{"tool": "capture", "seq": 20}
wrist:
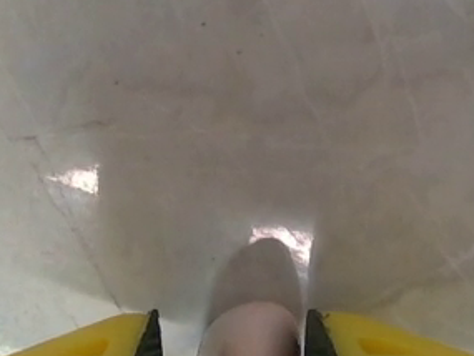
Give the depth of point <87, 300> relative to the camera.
~103 mm.
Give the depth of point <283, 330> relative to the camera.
~96 mm.
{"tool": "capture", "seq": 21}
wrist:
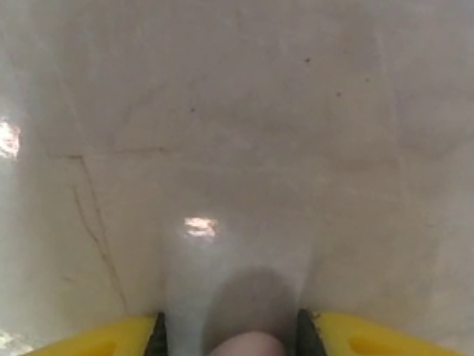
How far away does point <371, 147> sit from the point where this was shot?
~79 mm.
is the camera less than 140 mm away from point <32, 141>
Yes.
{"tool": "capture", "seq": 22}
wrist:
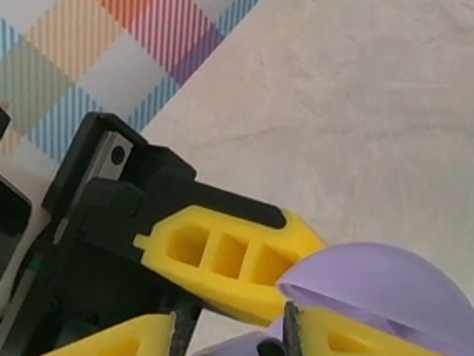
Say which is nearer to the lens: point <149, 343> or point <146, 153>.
Point <149, 343>.
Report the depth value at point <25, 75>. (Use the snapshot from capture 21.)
~73 mm.
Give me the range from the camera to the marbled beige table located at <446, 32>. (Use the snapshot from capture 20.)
~77 mm.
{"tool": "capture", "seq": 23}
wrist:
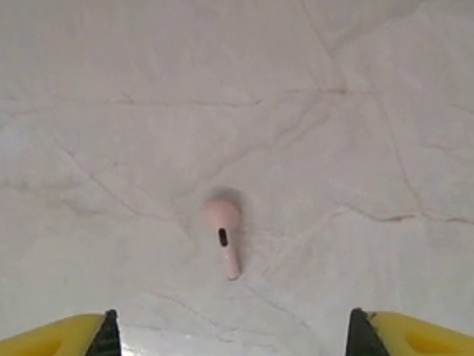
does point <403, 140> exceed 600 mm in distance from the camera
No.
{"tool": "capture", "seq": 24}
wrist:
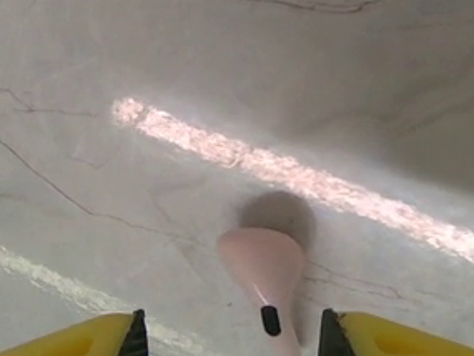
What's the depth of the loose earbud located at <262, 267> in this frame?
~123 mm.
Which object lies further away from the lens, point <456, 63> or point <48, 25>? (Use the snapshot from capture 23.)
Point <48, 25>.
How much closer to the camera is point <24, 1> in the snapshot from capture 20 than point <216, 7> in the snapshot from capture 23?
199 mm.
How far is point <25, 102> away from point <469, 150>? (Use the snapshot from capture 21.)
~53 mm.
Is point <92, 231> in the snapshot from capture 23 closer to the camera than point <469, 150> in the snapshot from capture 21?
No.
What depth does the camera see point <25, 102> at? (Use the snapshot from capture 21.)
~75 mm.
